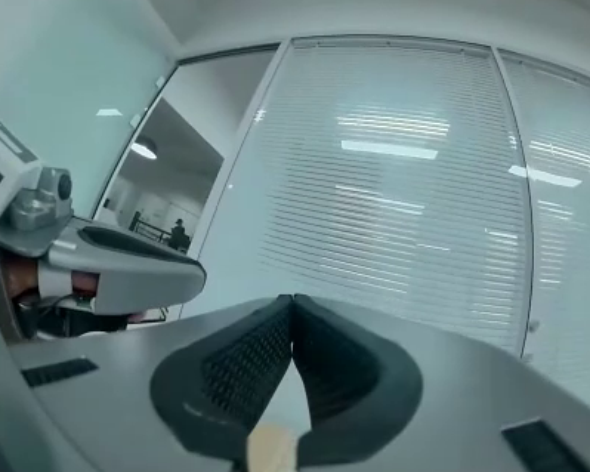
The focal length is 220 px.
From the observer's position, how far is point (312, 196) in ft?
2.44

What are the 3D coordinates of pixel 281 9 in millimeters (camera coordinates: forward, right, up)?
(1025, -85, 1509)

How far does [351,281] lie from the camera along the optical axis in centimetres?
65.8

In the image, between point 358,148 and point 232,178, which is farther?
point 232,178

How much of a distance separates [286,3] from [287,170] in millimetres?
1380

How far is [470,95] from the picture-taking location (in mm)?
631

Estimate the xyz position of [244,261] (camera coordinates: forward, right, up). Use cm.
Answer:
(76.1, -16.9, -8.8)

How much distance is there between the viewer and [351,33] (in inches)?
32.02

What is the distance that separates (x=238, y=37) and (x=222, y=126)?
1324mm

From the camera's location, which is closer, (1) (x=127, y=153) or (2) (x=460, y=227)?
(2) (x=460, y=227)

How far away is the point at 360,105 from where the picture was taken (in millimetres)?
762

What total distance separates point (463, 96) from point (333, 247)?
30.57 inches

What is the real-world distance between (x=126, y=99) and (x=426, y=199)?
1.73m

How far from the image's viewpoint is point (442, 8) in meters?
0.69

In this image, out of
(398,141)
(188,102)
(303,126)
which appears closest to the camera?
(398,141)

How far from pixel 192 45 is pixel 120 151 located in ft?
3.23

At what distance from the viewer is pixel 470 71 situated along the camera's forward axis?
25.24 inches

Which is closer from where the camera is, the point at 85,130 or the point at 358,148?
the point at 358,148

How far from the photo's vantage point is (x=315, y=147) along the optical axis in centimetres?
78.1

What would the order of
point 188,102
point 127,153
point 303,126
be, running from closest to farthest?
point 303,126
point 127,153
point 188,102

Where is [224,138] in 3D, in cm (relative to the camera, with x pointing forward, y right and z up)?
(240.4, -85.5, 113.6)

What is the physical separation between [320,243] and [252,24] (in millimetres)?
1530

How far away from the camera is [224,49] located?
3.465ft
